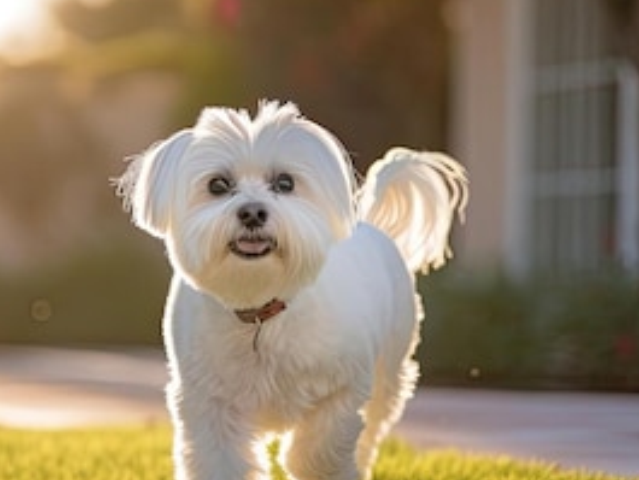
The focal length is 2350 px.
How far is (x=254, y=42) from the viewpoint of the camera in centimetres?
1894

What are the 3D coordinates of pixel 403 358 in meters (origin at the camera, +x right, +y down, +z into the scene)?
(0.25, 0.35, 7.00)

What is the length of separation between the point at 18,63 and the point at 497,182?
8.30m

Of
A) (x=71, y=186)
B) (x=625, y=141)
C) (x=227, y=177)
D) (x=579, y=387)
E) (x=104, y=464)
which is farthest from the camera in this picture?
(x=71, y=186)

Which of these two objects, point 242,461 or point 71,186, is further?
point 71,186

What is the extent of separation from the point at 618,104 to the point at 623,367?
3035mm

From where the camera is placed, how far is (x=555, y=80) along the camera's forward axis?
49.5 ft

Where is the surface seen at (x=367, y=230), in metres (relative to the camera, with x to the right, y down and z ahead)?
(0.14, -0.03, 6.77)

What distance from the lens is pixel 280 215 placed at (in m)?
5.46

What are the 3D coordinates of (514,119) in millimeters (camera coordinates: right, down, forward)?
(1280, -791, 15446)

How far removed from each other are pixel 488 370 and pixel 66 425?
2987mm

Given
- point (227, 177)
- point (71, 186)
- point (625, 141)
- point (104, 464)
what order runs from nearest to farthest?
point (227, 177) → point (104, 464) → point (625, 141) → point (71, 186)

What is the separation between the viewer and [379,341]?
645 centimetres

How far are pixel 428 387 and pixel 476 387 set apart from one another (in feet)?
0.88

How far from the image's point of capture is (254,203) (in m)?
5.43

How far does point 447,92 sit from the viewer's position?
18.7 meters

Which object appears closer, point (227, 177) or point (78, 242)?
point (227, 177)

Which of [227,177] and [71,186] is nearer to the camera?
[227,177]

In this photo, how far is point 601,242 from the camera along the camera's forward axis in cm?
1425

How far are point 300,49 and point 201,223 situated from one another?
43.8 ft

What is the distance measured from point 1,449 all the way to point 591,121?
6.68 meters

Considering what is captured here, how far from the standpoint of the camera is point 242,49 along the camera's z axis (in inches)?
744

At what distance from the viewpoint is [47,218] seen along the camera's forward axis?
21.1 m
